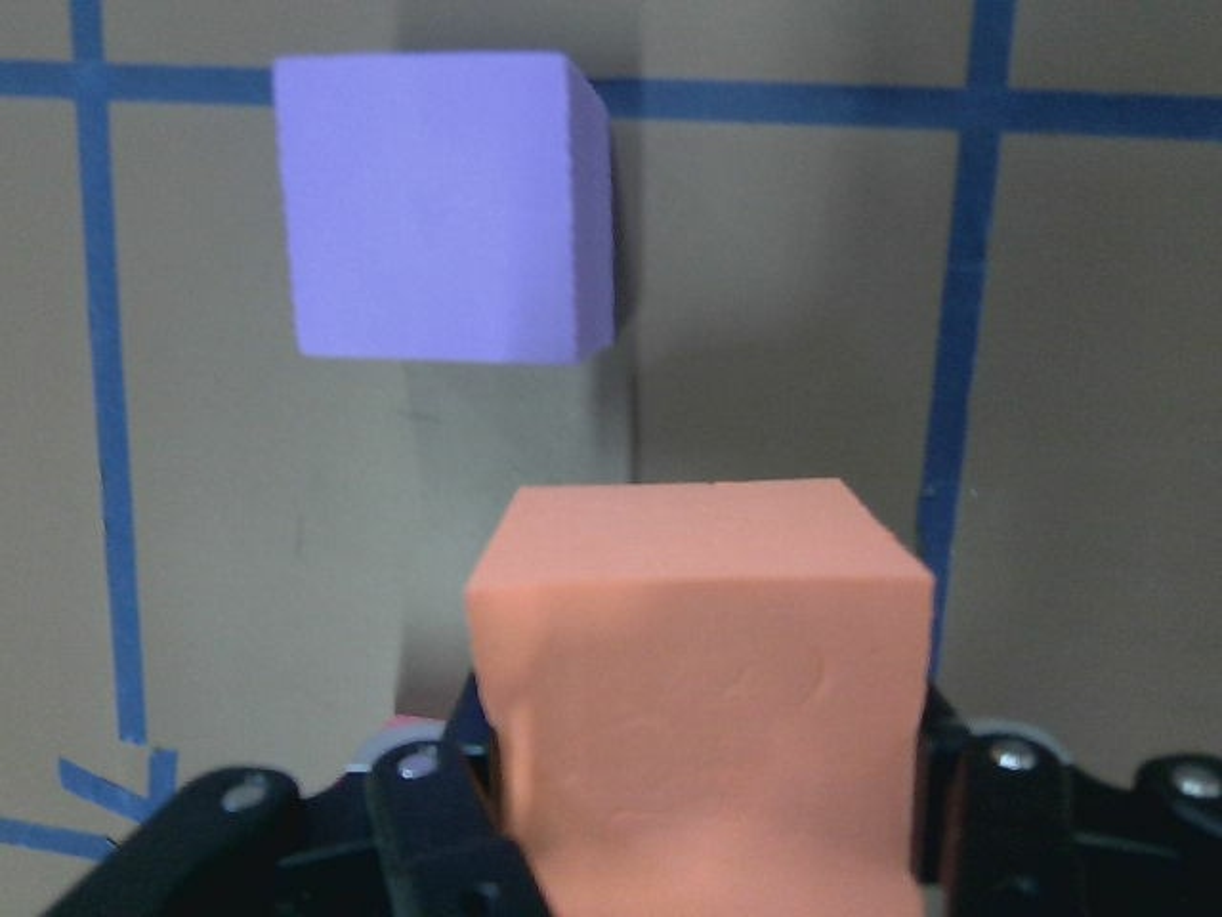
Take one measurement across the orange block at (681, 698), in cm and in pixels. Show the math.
Physical size ≈ 5.9 cm
Edges: (482, 698), (923, 698)
Size in pixels = 923 − 482 = 441 px
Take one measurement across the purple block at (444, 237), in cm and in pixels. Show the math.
Physical size ≈ 6.0 cm
Edges: (440, 54), (447, 360)
Size in pixels = √((447 − 440)² + (360 − 54)²) = 306 px
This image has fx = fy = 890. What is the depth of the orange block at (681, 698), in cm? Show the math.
Depth = focal length × physical size / size in pixels = 890 × 5.9 / 441 = 11.9 cm
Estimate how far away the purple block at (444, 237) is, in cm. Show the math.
Depth = focal length × physical size / size in pixels = 890 × 6.0 / 306 = 17.5 cm
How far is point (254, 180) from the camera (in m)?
0.246
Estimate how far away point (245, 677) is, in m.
0.267
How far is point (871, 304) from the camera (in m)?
0.224
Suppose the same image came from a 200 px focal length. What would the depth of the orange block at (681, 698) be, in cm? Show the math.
Depth = focal length × physical size / size in pixels = 200 × 5.9 / 441 = 2.7 cm
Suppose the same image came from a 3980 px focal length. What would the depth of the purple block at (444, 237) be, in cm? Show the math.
Depth = focal length × physical size / size in pixels = 3980 × 6.0 / 306 = 78.0 cm
